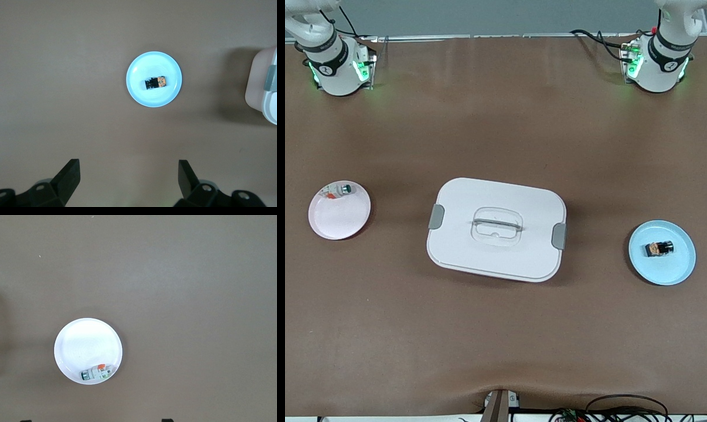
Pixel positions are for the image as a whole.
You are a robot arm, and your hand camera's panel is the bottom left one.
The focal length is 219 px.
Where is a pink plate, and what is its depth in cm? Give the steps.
Pixel: (82, 344)
Edge pixels: (54, 351), (122, 351)
Apparent span = 122 − 54 = 68 px
True span ≈ 18.3 cm
Depth = focal length × true span ÷ apparent span = 219 × 18.3 ÷ 68 = 58.9 cm
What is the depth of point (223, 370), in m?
0.602
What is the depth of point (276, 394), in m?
0.610
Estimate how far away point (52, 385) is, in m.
0.626
